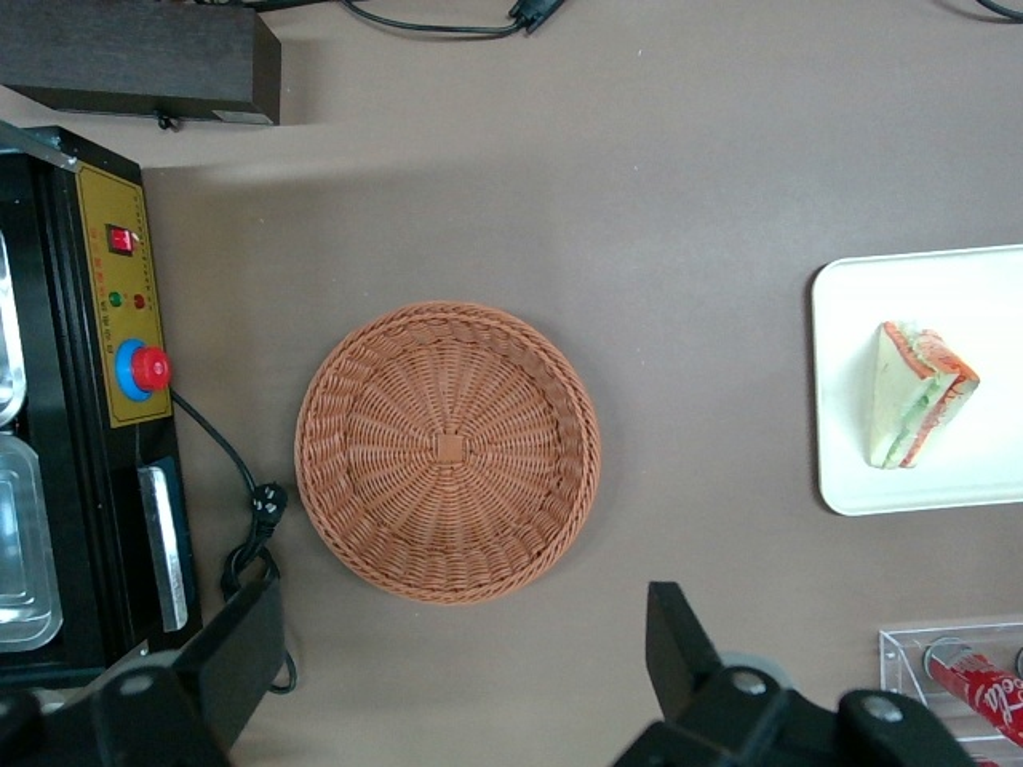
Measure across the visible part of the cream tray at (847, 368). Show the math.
Actual size ≈ 26.4 cm
Edge pixels: (915, 254), (924, 508)
Size in the image = sqrt((924 - 915)^2 + (508 - 254)^2) = 254 px
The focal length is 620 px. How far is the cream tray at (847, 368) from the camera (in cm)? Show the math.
Depth = focal length * actual size / size in the image = 620 * 26.4 / 254 = 64.4 cm
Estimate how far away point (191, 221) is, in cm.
62.8
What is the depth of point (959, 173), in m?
0.622
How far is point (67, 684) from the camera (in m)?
0.527
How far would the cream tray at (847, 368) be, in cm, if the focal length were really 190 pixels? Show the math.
Depth = focal length * actual size / size in the image = 190 * 26.4 / 254 = 19.7 cm
